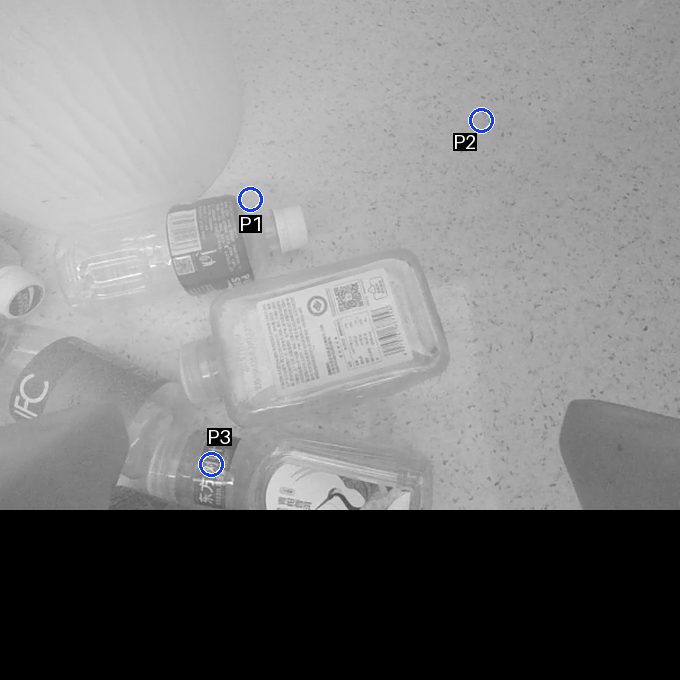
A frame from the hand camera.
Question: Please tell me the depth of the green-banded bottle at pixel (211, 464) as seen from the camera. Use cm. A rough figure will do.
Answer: approx. 25 cm

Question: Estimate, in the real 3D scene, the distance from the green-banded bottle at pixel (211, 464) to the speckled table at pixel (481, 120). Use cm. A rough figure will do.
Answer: approx. 33 cm

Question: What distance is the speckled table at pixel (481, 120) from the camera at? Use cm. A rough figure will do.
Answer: approx. 38 cm

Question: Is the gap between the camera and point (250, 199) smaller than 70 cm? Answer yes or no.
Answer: yes

